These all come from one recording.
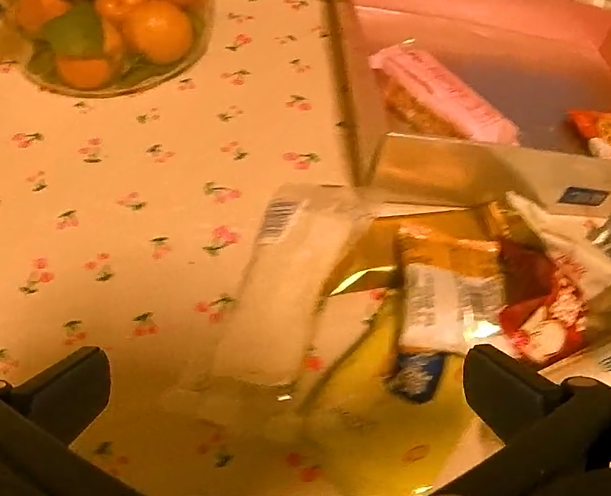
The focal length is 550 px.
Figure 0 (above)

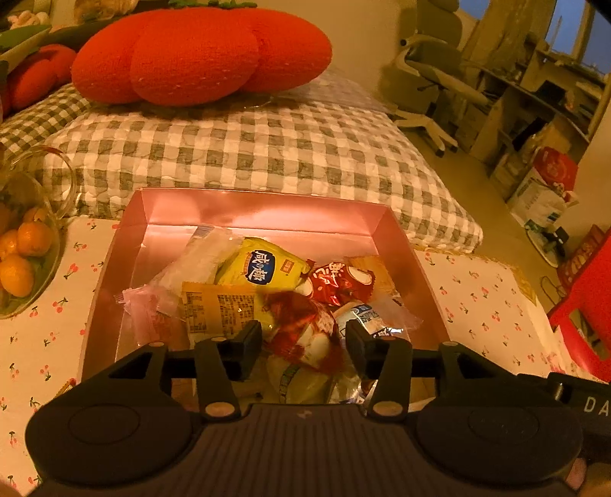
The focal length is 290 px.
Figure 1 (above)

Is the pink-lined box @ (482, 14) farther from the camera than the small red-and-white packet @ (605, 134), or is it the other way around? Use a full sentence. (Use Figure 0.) Comparing the pink-lined box @ (482, 14) with the small red-and-white packet @ (605, 134), the object at greater depth is the pink-lined box.
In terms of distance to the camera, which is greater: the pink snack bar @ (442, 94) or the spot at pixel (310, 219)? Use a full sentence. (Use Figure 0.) As for the pink snack bar @ (442, 94) and the spot at pixel (310, 219), the farther away is the pink snack bar @ (442, 94).
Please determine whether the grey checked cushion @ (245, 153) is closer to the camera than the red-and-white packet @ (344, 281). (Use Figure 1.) no
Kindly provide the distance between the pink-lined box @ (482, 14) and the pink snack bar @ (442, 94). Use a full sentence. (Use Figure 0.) The distance separating the pink-lined box @ (482, 14) and the pink snack bar @ (442, 94) is roughly 0.162 metres.
